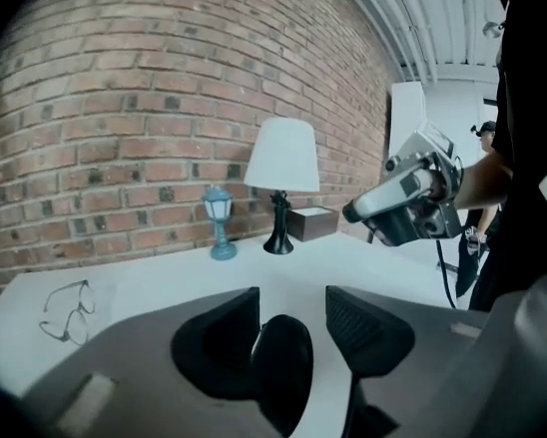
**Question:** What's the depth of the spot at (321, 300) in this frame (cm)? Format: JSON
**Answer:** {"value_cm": 27.0}

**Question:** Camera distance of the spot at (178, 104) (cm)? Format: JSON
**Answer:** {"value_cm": 29.5}

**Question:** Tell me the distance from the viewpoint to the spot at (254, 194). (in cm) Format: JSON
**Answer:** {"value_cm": 50.3}

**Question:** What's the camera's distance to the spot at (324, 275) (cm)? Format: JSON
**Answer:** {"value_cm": 34.4}

